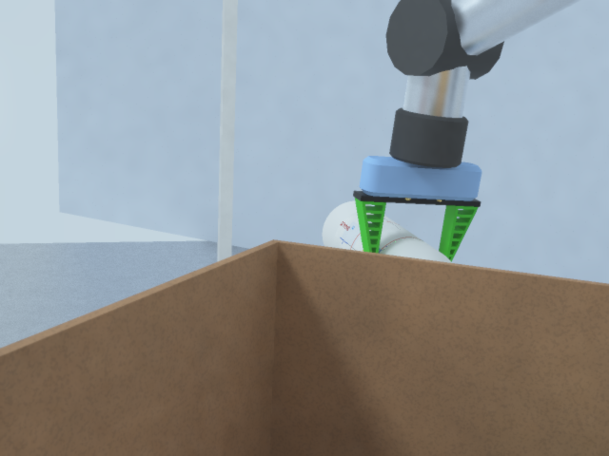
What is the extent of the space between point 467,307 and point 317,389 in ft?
0.33

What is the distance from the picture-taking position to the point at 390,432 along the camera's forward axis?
15.30 inches

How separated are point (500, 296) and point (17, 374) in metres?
0.23

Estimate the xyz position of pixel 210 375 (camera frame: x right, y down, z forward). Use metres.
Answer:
(-0.045, 0.071, 0.342)

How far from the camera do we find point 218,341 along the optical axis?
0.35m

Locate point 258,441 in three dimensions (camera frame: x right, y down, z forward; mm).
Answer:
(-26, 121, 404)

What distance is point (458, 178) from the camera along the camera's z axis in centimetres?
68.8

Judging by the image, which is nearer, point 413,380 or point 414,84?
point 413,380

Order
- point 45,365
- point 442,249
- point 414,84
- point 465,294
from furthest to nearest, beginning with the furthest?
point 442,249 → point 414,84 → point 465,294 → point 45,365

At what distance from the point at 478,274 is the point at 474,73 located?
35.9 centimetres

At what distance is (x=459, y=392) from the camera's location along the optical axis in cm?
37.0

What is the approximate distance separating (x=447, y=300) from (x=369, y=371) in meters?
0.06

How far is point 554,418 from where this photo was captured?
35.2cm

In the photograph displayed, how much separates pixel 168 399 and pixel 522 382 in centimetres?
17.5

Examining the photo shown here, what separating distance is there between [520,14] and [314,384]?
356mm

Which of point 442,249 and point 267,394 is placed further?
point 442,249

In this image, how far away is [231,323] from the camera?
14.04 inches

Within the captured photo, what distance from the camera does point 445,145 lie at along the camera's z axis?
651 millimetres

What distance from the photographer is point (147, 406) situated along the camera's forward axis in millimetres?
294

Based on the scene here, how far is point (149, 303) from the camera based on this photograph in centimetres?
28.8

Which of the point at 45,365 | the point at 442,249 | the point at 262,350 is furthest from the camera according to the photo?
the point at 442,249

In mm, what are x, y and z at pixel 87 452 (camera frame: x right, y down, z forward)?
(-80, 83, 261)

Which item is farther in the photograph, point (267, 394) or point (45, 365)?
point (267, 394)
